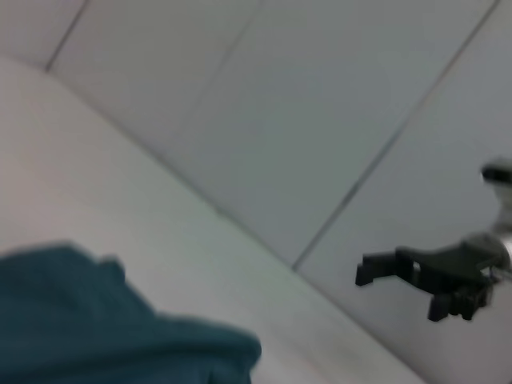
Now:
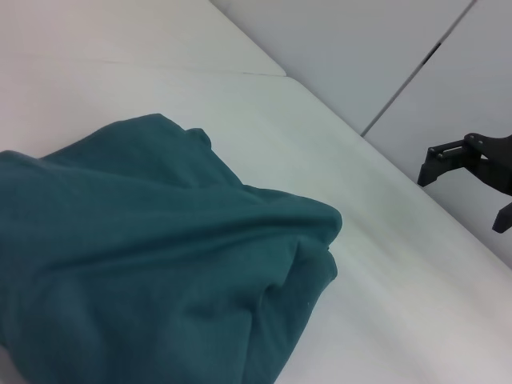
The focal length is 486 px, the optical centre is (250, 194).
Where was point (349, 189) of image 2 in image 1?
[279, 321]
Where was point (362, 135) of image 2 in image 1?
[294, 268]
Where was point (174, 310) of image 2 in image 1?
out of view
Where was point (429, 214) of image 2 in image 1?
[364, 347]
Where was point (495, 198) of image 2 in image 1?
[426, 328]
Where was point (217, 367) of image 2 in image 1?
out of view
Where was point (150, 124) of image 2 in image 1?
[58, 253]
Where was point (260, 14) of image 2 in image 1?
[191, 158]
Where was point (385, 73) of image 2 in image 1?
[309, 209]
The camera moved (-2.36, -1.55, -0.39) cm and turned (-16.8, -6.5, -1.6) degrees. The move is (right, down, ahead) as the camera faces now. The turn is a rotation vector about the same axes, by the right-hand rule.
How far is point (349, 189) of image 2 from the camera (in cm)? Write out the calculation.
Same point in image 1: (279, 321)
Lens distortion: small
With the camera's turn undone = (279, 321) rotated by (16.8, 6.5, 1.6) degrees = (332, 178)
Shift in x = 332 - 349 = -17 px
Pixels from centre = 332 - 250 = 82 px
Depth = (focal length * move right - pixels from centre * move ahead) / shift = (486 * (-2.36) - 82 * (-0.39)) / (-17) = (-1146.96 - (-31.98)) / (-17) = -1114.98 / (-17) = 65.6 cm
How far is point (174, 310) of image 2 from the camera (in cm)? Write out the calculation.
Same point in image 1: out of view, so can't triangulate
Depth by eye ≈ 25.7 cm
